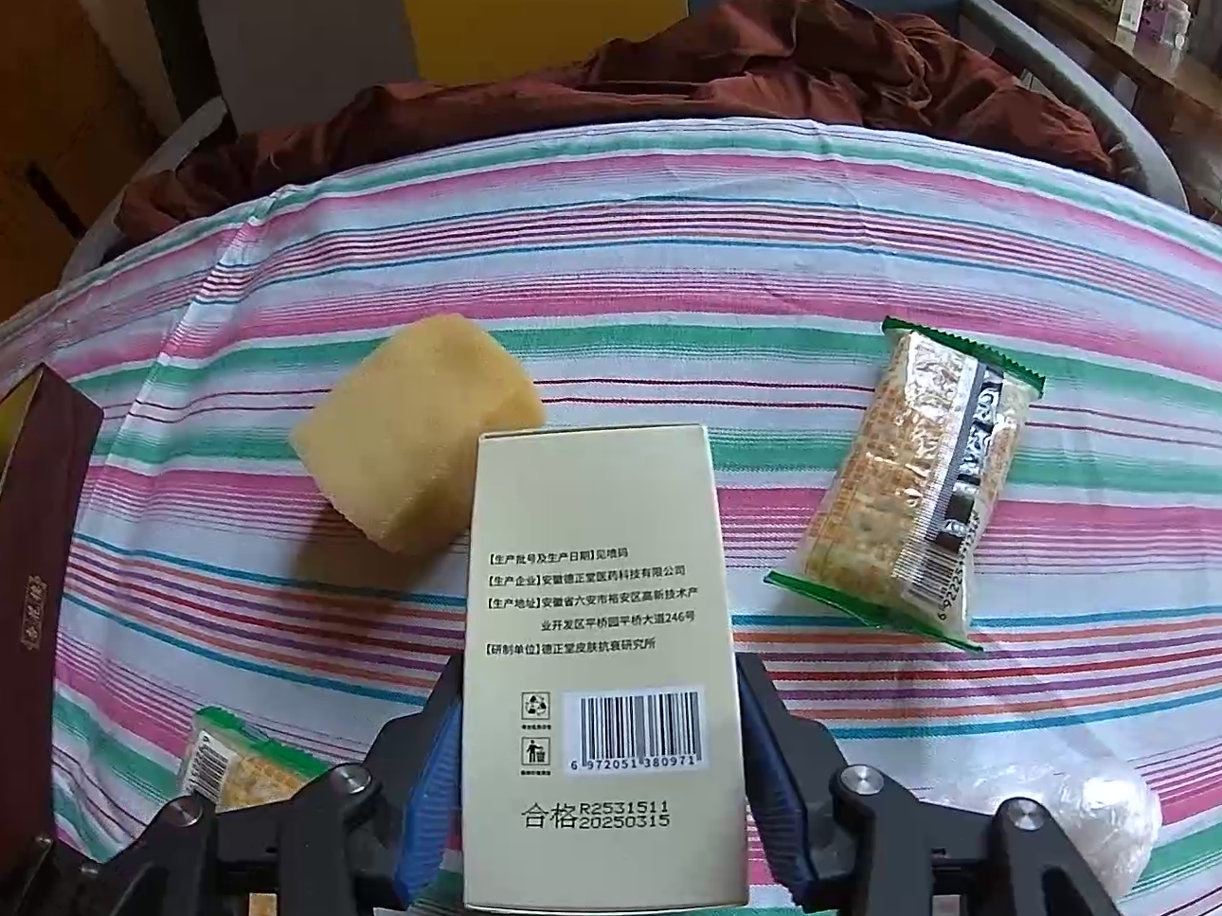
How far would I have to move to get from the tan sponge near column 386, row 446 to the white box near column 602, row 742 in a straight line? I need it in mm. 100 mm
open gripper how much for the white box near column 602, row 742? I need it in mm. 49 mm
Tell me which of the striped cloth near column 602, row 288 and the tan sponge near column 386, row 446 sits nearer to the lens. the tan sponge
